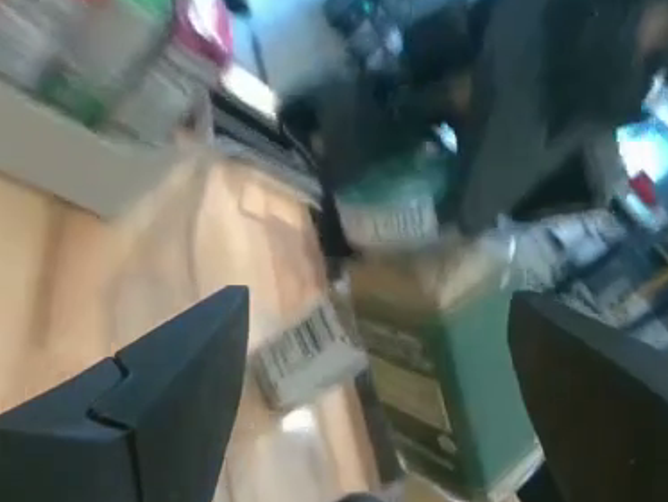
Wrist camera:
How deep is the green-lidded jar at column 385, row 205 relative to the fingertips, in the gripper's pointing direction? approximately 77 mm
